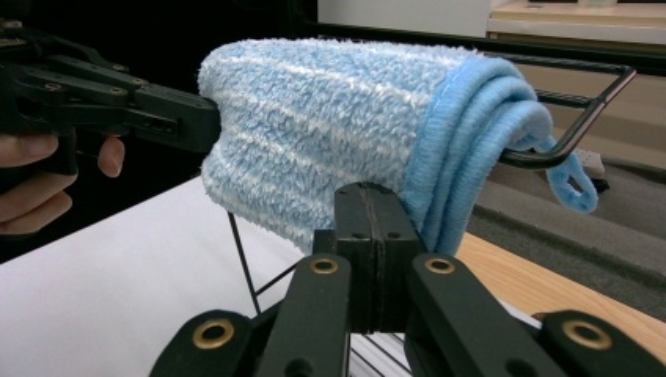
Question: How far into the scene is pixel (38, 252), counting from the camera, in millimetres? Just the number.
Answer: 467

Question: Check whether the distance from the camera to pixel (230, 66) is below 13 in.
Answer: yes

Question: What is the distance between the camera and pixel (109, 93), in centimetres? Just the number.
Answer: 15.0

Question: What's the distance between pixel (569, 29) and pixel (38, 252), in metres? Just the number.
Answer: 1.348

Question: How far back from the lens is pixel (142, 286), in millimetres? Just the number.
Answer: 408

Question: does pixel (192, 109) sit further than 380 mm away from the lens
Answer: no

